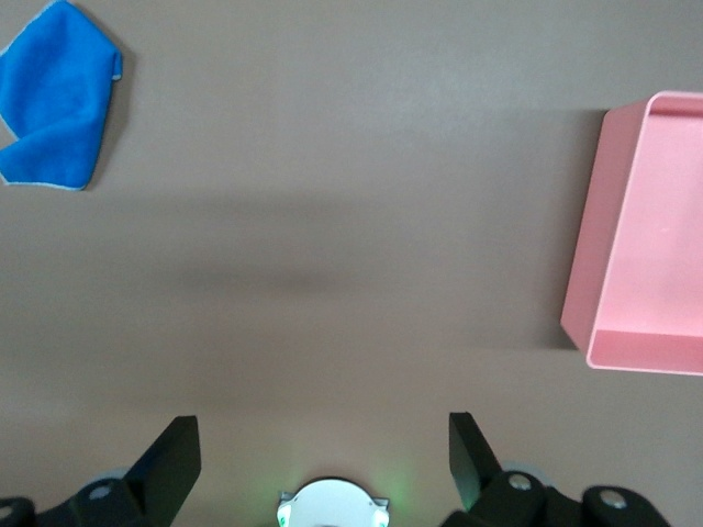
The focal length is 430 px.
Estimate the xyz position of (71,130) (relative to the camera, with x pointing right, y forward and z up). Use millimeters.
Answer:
(-363, 542, 174)

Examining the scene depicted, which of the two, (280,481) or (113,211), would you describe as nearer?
(113,211)

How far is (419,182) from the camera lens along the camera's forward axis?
1.870 ft

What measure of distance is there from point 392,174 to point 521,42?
0.22m

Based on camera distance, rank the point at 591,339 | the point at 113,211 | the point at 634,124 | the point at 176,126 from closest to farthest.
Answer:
the point at 634,124
the point at 591,339
the point at 176,126
the point at 113,211

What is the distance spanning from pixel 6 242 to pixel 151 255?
21.7cm

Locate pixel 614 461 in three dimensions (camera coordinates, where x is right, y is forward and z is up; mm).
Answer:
(423, 684, -319)

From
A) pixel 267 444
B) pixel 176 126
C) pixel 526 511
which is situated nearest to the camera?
pixel 526 511

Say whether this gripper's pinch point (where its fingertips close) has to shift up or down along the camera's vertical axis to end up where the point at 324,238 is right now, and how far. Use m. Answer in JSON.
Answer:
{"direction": "up", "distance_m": 0.097}

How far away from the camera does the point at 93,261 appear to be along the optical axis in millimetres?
622

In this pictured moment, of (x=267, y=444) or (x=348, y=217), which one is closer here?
(x=348, y=217)

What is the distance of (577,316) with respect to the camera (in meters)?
0.56

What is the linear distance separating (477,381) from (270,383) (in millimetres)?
321

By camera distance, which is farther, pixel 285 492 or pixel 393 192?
pixel 285 492

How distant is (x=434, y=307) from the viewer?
0.62 m

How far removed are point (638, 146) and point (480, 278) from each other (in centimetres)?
24.6

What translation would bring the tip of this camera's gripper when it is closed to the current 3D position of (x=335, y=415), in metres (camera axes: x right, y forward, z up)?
(-0.019, 0.517, -0.182)

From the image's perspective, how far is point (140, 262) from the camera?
0.62m

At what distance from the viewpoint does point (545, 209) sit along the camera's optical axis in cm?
57.3

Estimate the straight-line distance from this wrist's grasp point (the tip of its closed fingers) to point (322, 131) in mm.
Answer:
458

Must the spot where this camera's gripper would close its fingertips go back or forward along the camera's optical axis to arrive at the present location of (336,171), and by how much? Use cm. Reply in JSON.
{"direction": "forward", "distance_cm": 40.6}

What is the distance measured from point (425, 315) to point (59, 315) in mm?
559

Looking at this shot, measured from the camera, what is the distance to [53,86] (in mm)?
552

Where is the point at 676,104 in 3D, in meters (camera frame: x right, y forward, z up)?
(0.370, 0.483, 0.184)

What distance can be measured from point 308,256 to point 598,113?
422 mm

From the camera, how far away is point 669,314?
1.992 feet

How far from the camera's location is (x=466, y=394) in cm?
66.0
